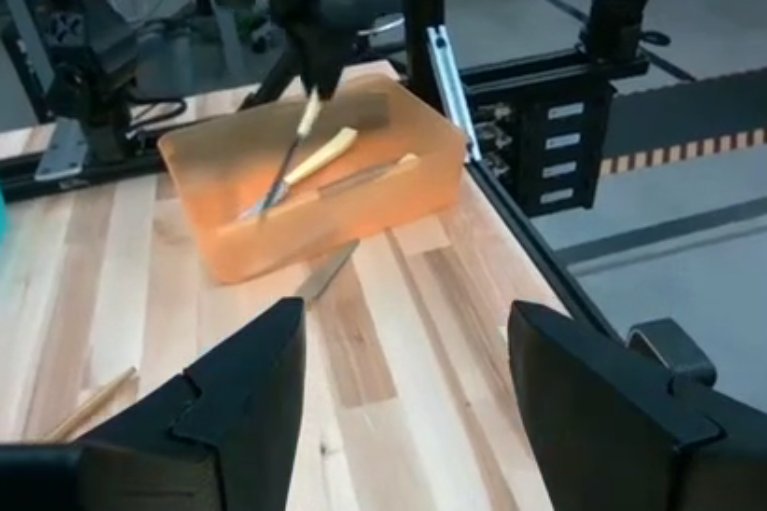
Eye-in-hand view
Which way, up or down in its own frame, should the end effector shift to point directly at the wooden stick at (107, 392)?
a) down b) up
a
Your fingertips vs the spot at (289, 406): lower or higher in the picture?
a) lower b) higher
b
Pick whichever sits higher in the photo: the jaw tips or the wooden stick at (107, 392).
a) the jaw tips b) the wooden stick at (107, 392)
a
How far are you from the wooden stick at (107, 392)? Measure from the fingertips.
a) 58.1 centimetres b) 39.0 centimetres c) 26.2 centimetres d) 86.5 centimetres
b
